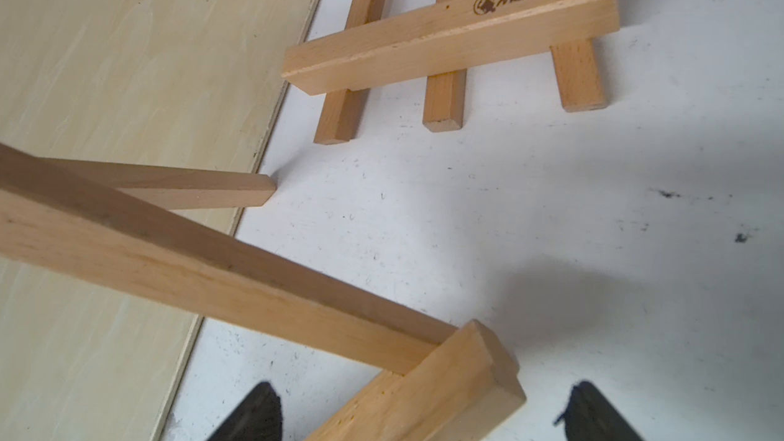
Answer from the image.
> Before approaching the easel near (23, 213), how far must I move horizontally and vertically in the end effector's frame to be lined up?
0.085 m to the left / 0.040 m up.
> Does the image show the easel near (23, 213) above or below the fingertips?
Above.
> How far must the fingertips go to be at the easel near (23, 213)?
Approximately 0.094 m.
